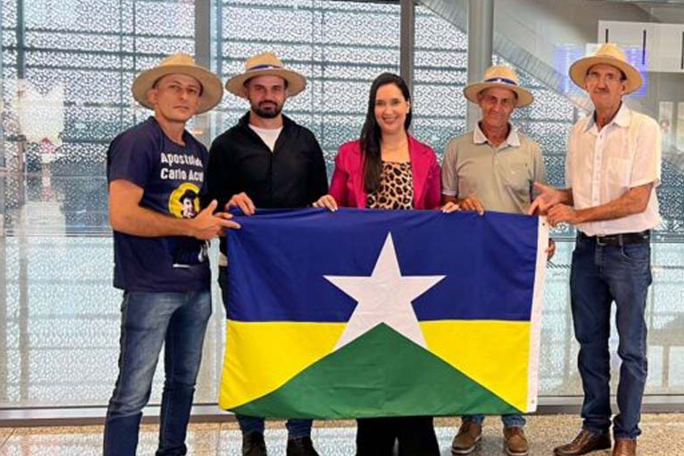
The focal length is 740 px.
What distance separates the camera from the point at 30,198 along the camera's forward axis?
4300 mm

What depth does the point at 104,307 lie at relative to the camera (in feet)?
19.3

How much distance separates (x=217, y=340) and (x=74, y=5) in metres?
2.30

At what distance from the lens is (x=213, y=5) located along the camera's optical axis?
4285mm

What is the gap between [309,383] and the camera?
286cm

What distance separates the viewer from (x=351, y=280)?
114 inches

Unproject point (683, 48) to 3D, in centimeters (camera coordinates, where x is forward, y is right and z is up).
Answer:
(411, 190, 100)

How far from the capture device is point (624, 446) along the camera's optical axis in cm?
308

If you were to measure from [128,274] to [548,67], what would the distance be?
2753 millimetres

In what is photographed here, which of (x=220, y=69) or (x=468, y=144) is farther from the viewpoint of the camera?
(x=220, y=69)

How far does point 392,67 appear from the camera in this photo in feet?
12.9

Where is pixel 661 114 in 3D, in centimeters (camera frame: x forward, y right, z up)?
(430, 186, 66)

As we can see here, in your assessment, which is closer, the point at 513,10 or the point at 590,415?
the point at 590,415

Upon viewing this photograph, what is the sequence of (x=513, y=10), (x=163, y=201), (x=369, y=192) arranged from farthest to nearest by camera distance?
(x=513, y=10) → (x=369, y=192) → (x=163, y=201)

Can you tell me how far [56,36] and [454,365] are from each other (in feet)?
10.5

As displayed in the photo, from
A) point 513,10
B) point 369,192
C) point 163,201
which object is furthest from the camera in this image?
point 513,10

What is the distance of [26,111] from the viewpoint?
14.0ft

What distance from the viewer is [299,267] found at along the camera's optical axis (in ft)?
9.38

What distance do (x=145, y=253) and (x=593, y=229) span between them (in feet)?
5.97

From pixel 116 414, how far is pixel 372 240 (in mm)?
1126

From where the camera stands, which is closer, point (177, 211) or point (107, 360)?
point (177, 211)

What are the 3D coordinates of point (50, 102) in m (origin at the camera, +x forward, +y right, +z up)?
(4.36, -1.70, 0.74)

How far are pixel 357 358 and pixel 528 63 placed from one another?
2.15 m
